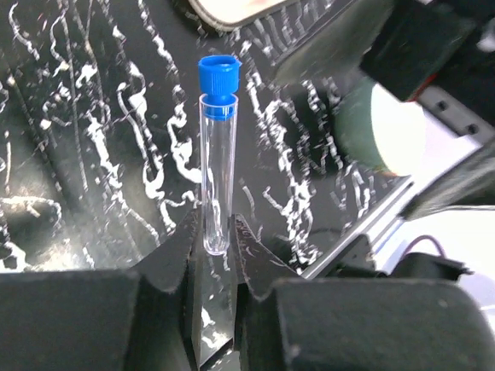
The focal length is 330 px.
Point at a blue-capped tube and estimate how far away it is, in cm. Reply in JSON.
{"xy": [218, 69], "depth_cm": 10.0}
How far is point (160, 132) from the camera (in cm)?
30.8
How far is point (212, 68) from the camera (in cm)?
10.0
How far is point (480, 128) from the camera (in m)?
0.17
